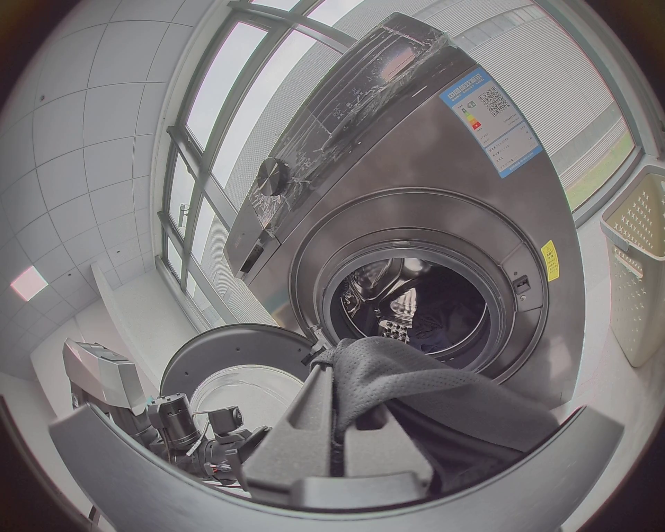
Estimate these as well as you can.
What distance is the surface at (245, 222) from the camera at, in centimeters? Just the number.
33.2
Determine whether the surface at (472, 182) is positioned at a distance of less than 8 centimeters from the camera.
No
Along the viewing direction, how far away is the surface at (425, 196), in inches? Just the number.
7.2
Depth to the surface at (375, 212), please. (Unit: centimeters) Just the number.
22.2
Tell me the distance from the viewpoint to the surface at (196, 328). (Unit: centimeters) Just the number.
281.6
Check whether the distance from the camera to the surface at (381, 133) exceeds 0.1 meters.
Yes
